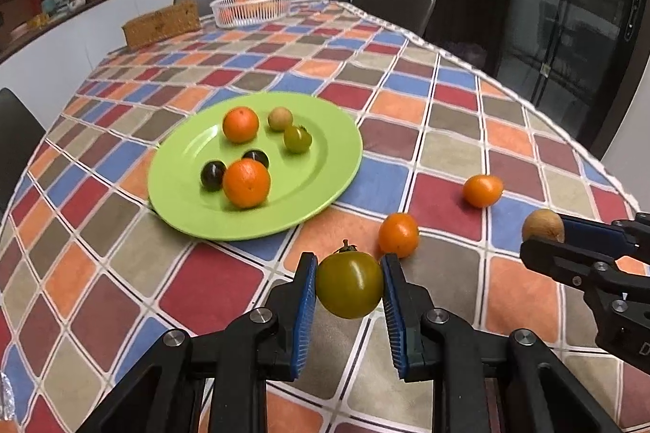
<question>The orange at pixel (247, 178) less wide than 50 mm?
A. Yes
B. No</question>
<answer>A. Yes</answer>
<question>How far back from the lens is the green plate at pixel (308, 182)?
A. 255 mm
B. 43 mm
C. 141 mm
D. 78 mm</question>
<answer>A. 255 mm</answer>
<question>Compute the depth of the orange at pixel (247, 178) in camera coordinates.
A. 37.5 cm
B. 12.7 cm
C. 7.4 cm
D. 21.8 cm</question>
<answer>D. 21.8 cm</answer>
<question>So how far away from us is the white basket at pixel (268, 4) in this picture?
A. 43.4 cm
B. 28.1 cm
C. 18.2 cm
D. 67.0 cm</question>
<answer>D. 67.0 cm</answer>
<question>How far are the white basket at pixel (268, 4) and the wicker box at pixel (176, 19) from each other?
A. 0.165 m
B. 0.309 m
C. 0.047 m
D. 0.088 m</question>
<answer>B. 0.309 m</answer>
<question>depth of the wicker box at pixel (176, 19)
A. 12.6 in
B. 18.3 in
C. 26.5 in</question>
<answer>C. 26.5 in</answer>
